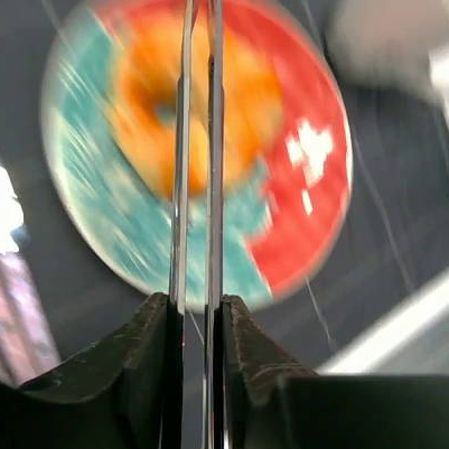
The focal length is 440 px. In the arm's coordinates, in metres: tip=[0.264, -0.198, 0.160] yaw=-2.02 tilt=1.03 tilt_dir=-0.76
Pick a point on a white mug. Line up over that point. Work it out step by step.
White mug: at (393, 33)
Where the gripper would land: (104, 295)
Offset right in the image ≈ 0.177 m
Offset up in the image ≈ 0.180 m
Image right, in the arm's axes = (cos(yaw), sin(yaw)) = (cos(-2.02), sin(-2.02)) = (-0.434, -0.901)
Image up, in the arm's axes = (-sin(yaw), cos(yaw)) = (0.901, -0.434)
Move = offset right × image right + offset up × image up = 0.177 × (-0.434, -0.901) + 0.180 × (0.901, -0.434) = (0.085, -0.238) m
Target = tip + move = (0.264, -0.198) + (0.085, -0.238) = (0.349, -0.436) m
Distance to move = √(0.085² + (-0.238)²) = 0.253 m
Lined up before moving (within 0.02 m)? 0.253 ≥ 0.02, so no
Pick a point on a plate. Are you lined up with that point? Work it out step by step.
Plate: at (283, 217)
Where the gripper would land: (104, 295)
Offset right in the image ≈ 0.128 m
Offset up in the image ≈ 0.057 m
Image right, in the arm's axes = (cos(yaw), sin(yaw)) = (cos(-2.02), sin(-2.02)) = (-0.434, -0.901)
Image up, in the arm's axes = (-sin(yaw), cos(yaw)) = (0.901, -0.434)
Move = offset right × image right + offset up × image up = 0.128 × (-0.434, -0.901) + 0.057 × (0.901, -0.434) = (-0.004, -0.140) m
Target = tip + move = (0.264, -0.198) + (-0.004, -0.140) = (0.260, -0.338) m
Distance to move = √((-0.004)² + (-0.140)²) = 0.140 m
Lined up (within 0.02 m)? 0.140 ≥ 0.02, so no
